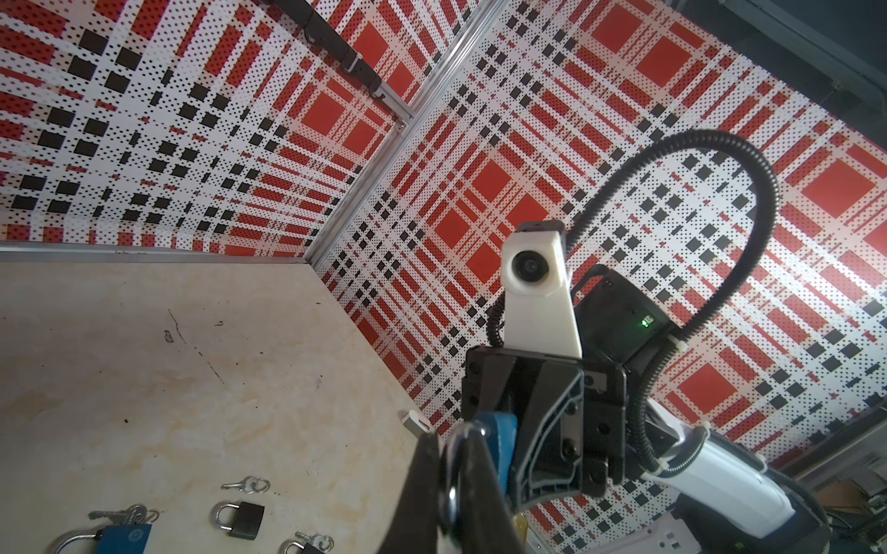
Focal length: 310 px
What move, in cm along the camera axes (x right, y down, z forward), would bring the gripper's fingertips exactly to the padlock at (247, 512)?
(-23.9, 21.4, 27.5)
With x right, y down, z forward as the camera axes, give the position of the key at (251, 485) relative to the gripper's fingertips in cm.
(-25.4, 20.2, 30.4)
